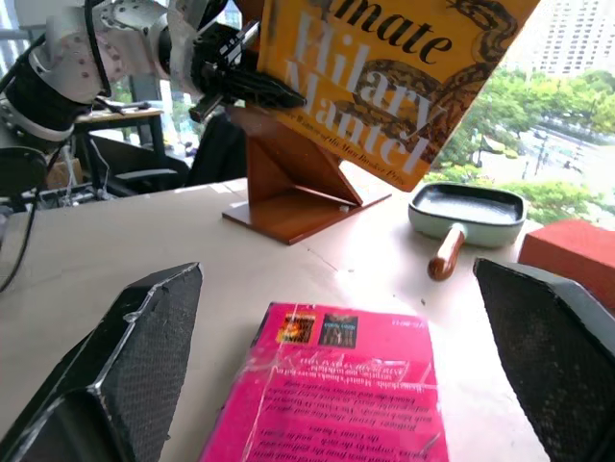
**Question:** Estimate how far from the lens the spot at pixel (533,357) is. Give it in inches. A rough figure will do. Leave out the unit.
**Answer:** 3

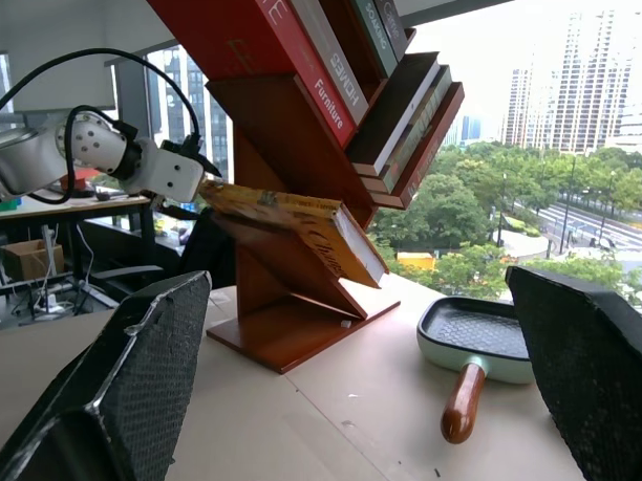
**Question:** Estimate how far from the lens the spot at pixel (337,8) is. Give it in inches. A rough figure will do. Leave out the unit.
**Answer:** 18

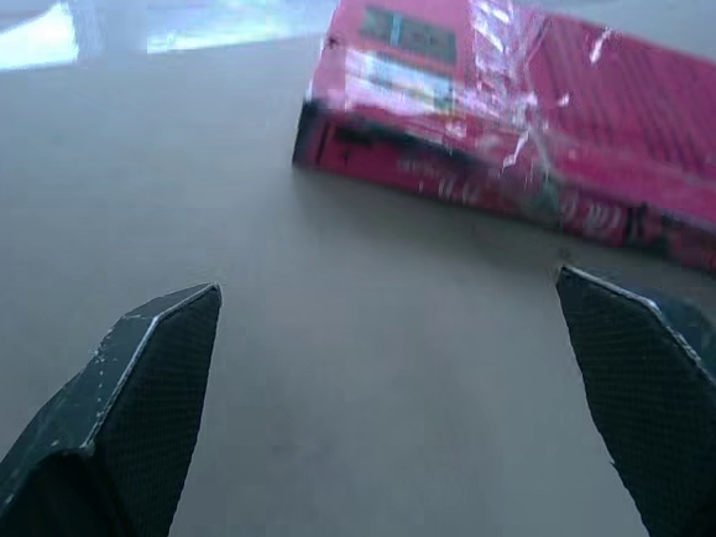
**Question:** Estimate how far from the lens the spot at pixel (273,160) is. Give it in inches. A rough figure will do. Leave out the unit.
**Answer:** 8

